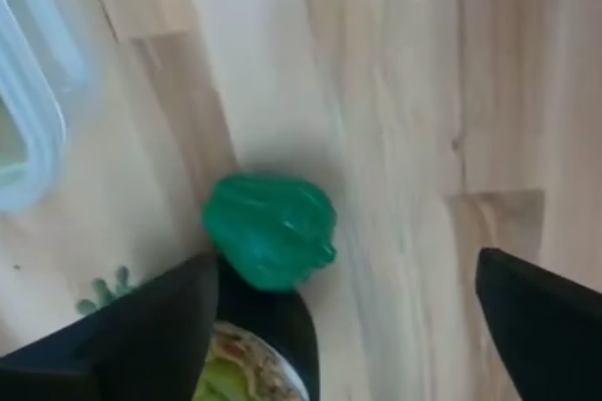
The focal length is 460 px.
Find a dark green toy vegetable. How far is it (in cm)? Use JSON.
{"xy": [267, 217], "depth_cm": 18.1}
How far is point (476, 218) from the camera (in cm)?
20.2
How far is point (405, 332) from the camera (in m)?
0.245
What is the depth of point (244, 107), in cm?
19.5
